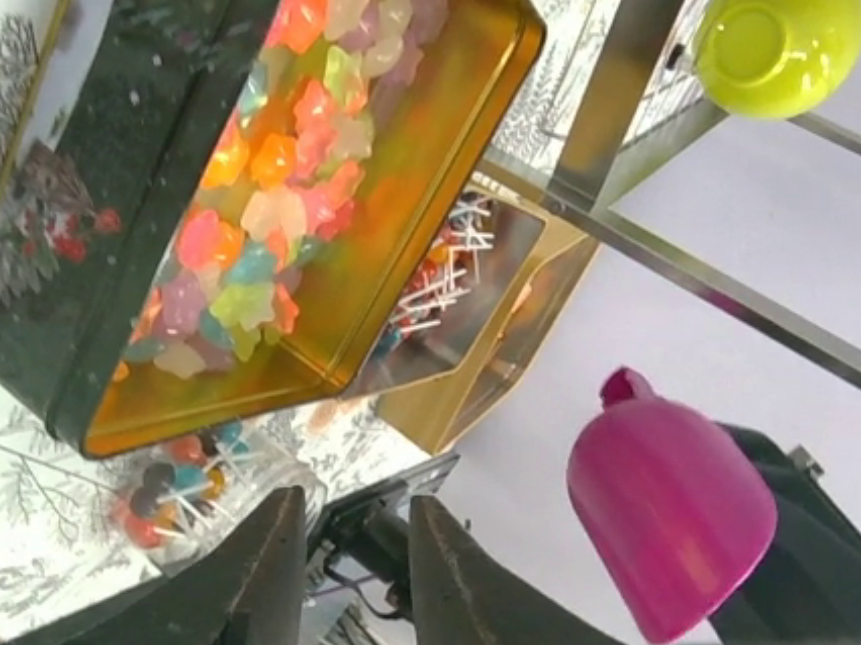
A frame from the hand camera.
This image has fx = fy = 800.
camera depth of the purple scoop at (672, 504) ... 262 mm.
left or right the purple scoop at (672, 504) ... Right.
